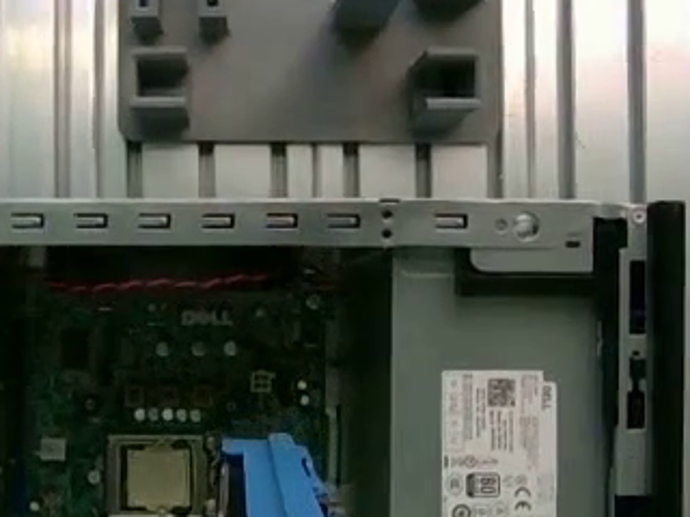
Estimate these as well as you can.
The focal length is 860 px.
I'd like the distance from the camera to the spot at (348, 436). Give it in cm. Approx. 43.8cm.
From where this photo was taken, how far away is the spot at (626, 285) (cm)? Approx. 31.8cm.
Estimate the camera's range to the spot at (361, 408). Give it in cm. Approx. 39.0cm.
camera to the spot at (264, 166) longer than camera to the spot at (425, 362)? Yes.
